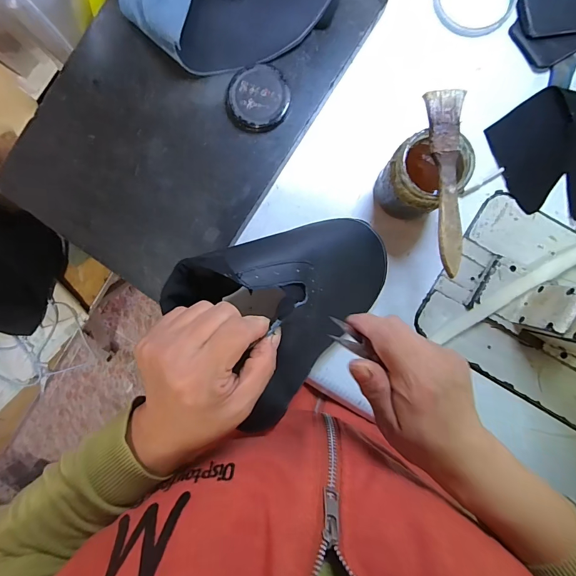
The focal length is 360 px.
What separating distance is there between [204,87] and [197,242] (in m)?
0.165

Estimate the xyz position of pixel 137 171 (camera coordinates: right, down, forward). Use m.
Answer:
(-0.162, -0.126, 0.375)

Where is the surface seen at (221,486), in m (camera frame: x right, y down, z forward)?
(-0.042, 0.125, 0.225)

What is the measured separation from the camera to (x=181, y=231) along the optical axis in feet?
1.239

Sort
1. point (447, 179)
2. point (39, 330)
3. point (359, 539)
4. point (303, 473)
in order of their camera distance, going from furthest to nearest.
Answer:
point (39, 330)
point (447, 179)
point (303, 473)
point (359, 539)

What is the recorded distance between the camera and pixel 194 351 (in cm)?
20.4

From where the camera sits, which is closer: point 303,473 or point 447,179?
point 303,473

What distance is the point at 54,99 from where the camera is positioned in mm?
382

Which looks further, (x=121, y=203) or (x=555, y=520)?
(x=121, y=203)

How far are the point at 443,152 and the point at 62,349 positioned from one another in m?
0.677

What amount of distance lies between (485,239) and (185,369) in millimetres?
338

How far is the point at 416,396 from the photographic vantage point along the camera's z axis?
0.214 metres

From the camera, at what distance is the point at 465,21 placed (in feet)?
1.228

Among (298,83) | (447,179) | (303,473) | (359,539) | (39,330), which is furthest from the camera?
(39,330)

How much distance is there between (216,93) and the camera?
0.369 m

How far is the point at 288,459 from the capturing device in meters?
0.238

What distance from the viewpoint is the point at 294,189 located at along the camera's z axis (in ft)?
1.294

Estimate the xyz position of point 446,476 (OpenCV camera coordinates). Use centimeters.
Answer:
(10.1, 12.1, 23.3)

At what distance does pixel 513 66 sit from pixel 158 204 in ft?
1.318

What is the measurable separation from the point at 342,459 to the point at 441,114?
26.6 cm

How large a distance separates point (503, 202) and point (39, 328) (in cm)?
72.2

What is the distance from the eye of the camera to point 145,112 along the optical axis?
1.227 feet

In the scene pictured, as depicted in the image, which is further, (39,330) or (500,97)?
(39,330)
